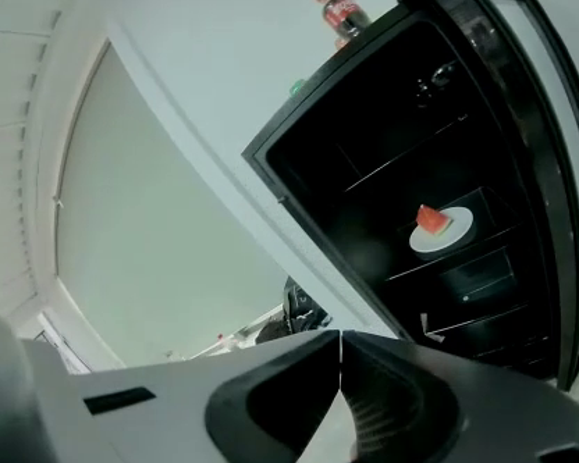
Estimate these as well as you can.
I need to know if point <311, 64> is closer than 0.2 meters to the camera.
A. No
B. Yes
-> A
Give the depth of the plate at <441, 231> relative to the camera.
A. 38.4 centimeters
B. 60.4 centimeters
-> A
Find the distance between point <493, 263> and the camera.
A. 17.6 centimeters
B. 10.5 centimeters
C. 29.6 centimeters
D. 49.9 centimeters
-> D
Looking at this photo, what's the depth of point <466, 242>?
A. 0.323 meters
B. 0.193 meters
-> A
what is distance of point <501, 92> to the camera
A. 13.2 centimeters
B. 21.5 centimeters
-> A
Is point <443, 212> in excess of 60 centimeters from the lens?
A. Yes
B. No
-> B
